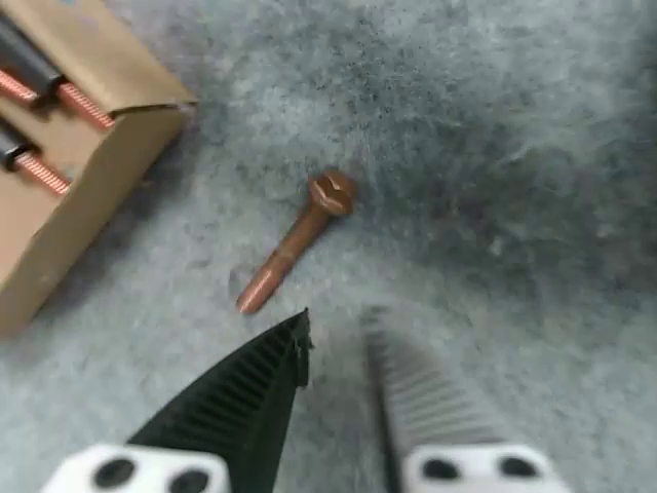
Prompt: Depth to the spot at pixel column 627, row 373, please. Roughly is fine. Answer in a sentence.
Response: The spot at pixel column 627, row 373 is at a depth of 19 cm.

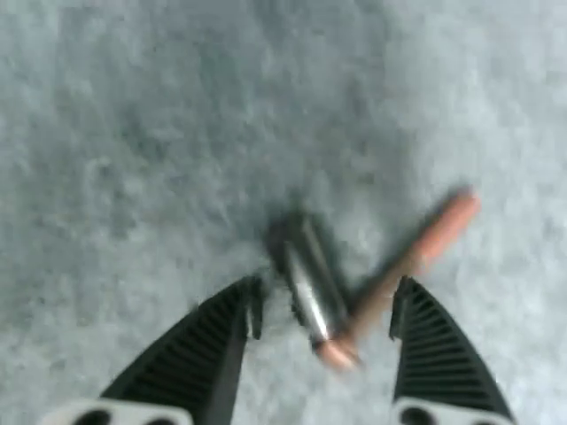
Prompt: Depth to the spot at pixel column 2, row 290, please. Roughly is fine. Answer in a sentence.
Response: The spot at pixel column 2, row 290 is at a depth of 12 cm.

